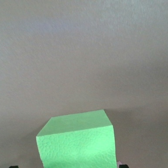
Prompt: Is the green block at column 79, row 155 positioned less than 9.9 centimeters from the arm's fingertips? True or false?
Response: True

